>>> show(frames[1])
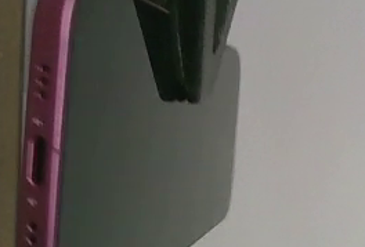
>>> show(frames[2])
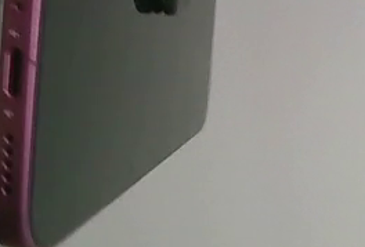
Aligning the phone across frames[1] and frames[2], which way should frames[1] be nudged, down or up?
Up
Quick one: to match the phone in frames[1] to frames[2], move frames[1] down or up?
Up
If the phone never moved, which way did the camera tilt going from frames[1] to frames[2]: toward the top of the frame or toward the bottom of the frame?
Toward the bottom of the frame
